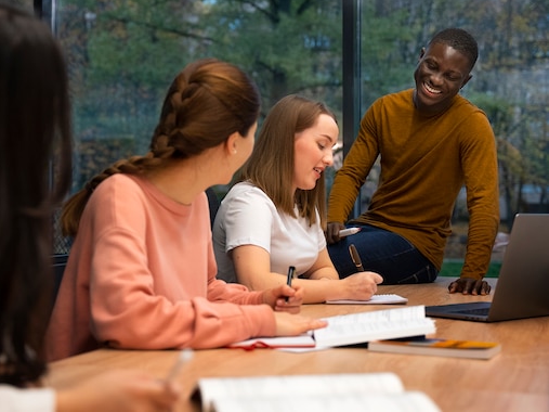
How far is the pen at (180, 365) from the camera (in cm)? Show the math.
Edge pixels: (189, 349), (169, 382)
True size across the view ≈ 4.1 cm
Apparent size = √((189 − 169)² + (382 − 349)²) = 39 px
Focal length ≈ 940 px
Depth = focal length × true size ÷ apparent size = 940 × 4.1 ÷ 39 = 98.8 cm
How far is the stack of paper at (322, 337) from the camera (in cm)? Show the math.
Edge pixels: (230, 345), (430, 319)
True size across the view ≈ 37.9 cm
Apparent size = √((430 − 230)² + (345 − 319)²) = 202 px
Depth = focal length × true size ÷ apparent size = 940 × 37.9 ÷ 202 = 176.4 cm
